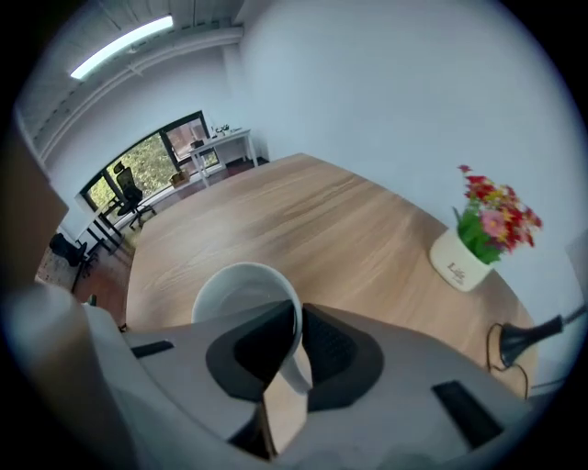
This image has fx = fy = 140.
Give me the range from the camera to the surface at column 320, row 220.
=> roughly 12.4 in
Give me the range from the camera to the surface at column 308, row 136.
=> roughly 48.1 in
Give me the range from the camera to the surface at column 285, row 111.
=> roughly 50.9 in
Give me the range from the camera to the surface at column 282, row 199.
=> roughly 15.2 in
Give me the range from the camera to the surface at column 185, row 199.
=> roughly 18.7 in
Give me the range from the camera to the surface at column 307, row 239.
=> roughly 11.1 in
